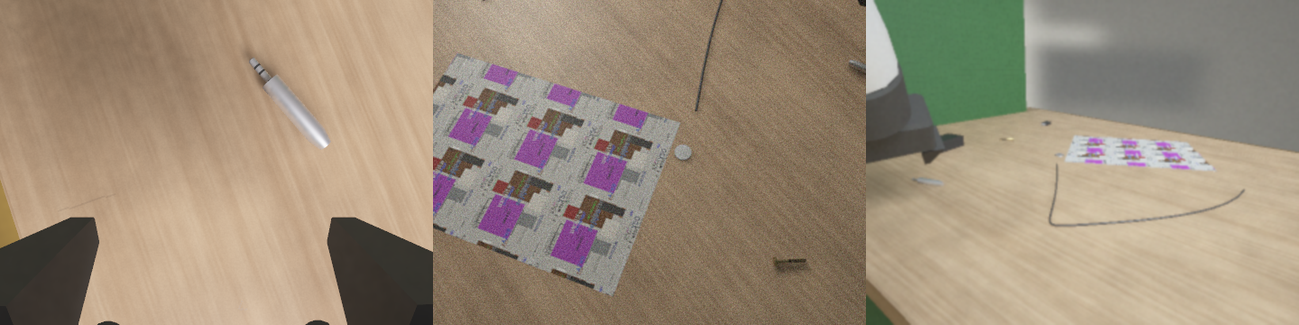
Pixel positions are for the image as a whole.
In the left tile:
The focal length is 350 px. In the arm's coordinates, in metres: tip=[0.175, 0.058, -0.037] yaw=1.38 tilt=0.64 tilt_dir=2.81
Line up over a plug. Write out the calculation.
Plug: at (292, 107)
Where the gripper would land if it went straight down: (201, 223)
Gap right in the image ≈ 0.041 m
Gap up in the image ≈ 0.053 m
Image right, in the arm's axes = (cos(yaw), sin(yaw)) = (cos(1.38), sin(1.38)) = (0.190, 0.982)
Image up, in the arm's axes = (-sin(yaw), cos(yaw)) = (-0.982, 0.190)
Move = gap right × image right + gap up × image up = 0.041 × (0.190, 0.982) + 0.053 × (-0.982, 0.190) = (-0.044, 0.050) m
New position = tip + move = (0.175, 0.058) + (-0.044, 0.050) = (0.131, 0.108) m
Length of the move = √((-0.044)² + 0.050²) = 0.067 m
Lined up before the move (within 0.02 m)? 0.067 ≥ 0.02, so no
